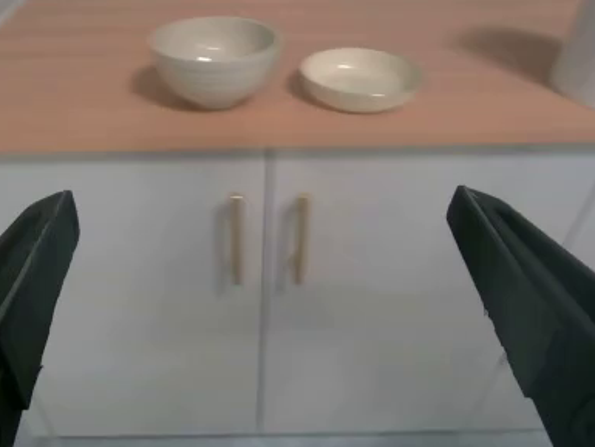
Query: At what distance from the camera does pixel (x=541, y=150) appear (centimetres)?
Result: 53.6 centimetres
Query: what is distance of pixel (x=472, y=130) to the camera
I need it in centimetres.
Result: 54.0 centimetres
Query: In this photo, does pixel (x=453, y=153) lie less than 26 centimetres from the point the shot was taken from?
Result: No
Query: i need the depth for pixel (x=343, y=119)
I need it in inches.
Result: 20.8 inches
